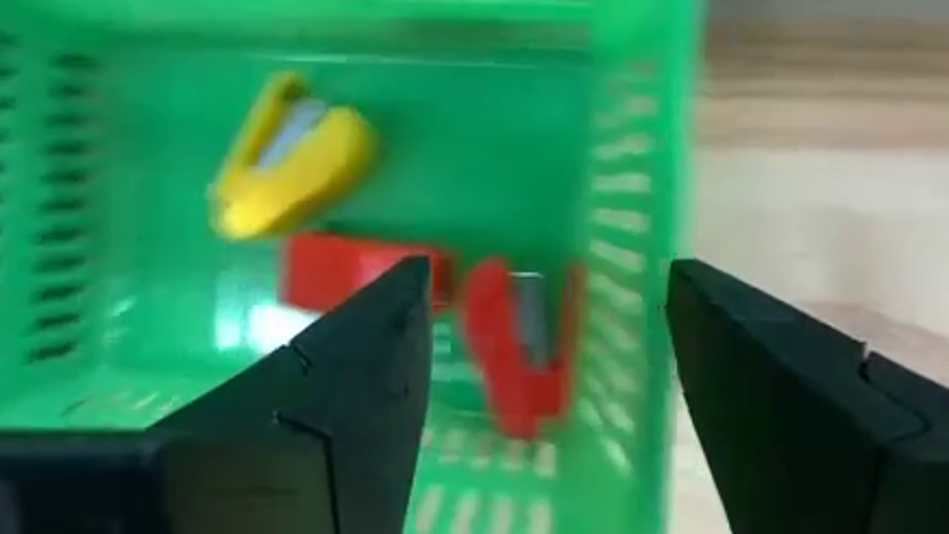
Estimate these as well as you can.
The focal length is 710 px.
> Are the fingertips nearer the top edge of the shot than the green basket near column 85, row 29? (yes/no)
No.
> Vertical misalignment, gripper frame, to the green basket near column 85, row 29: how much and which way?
3.2 centimeters up.
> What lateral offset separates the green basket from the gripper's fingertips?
10.8 centimeters to the left.
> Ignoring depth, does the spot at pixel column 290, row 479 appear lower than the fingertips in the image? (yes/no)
Yes.
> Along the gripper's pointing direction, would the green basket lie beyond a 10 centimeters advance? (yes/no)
No.
